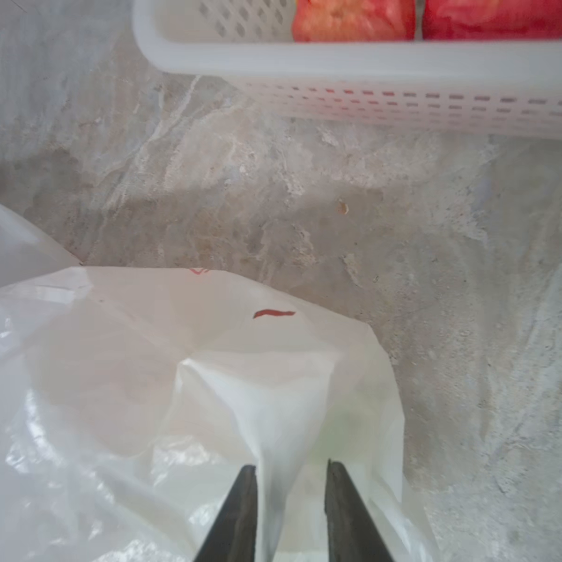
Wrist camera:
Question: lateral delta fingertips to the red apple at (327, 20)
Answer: 1.6 centimeters to the right.

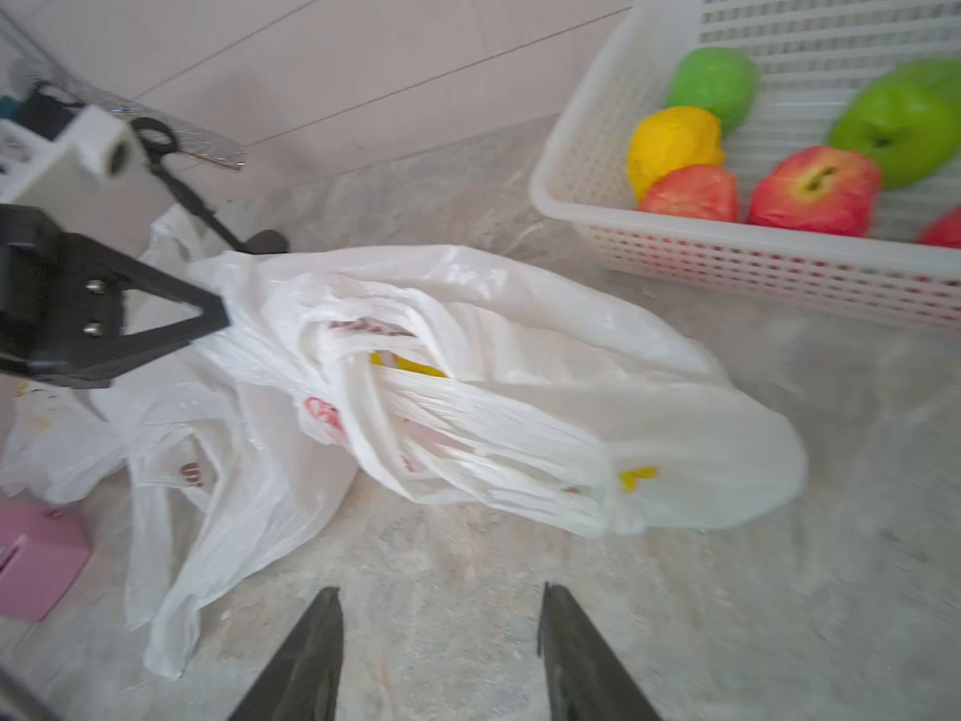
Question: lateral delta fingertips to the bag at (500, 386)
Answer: 2.5 centimeters to the right.

